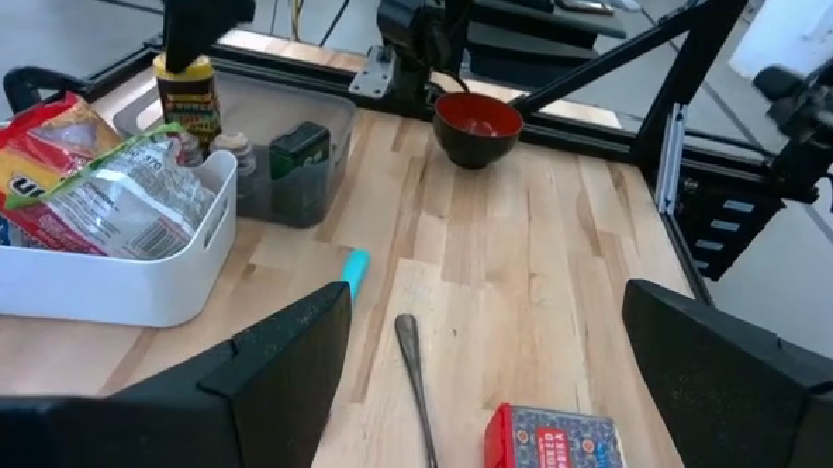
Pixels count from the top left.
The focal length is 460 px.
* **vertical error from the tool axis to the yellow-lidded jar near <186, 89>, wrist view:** up: 2.5 centimeters
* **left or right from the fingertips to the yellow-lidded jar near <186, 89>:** left
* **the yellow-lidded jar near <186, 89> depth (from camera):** 42.3 centimeters
